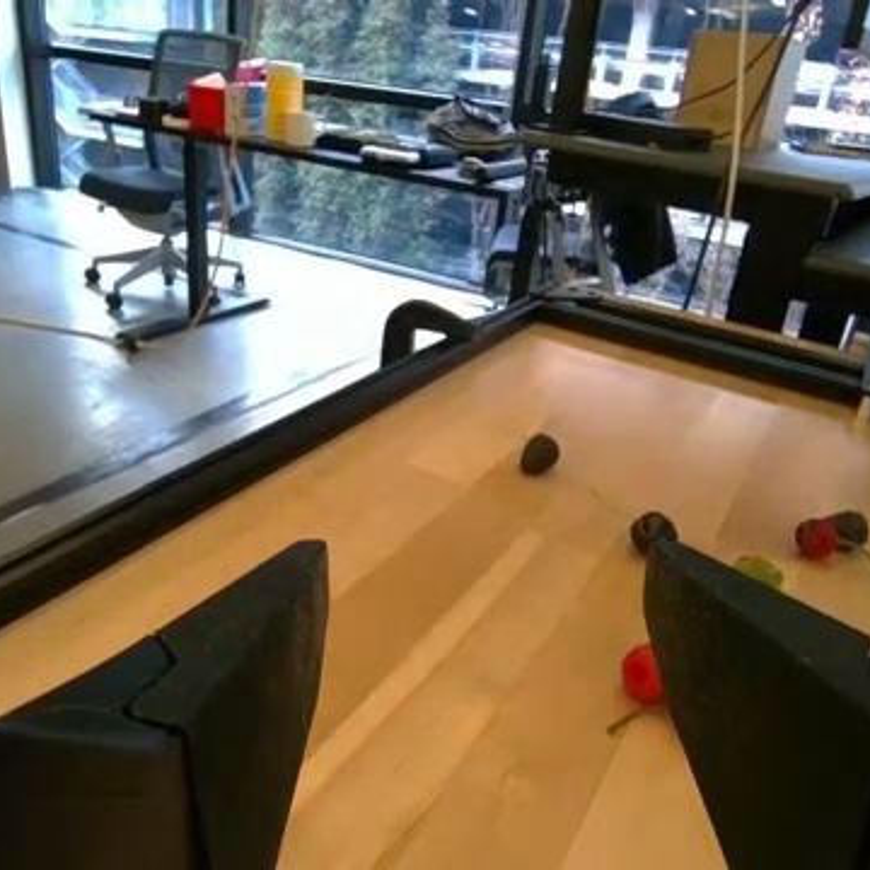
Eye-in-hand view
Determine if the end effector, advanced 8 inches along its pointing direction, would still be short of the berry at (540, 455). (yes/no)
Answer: Yes.
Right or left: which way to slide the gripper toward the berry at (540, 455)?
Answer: right
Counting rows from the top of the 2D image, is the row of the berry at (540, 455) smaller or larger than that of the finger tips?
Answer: Smaller.
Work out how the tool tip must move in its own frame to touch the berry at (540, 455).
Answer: Right by 2.5 inches, then down by 4.7 inches, then forward by 14.3 inches.
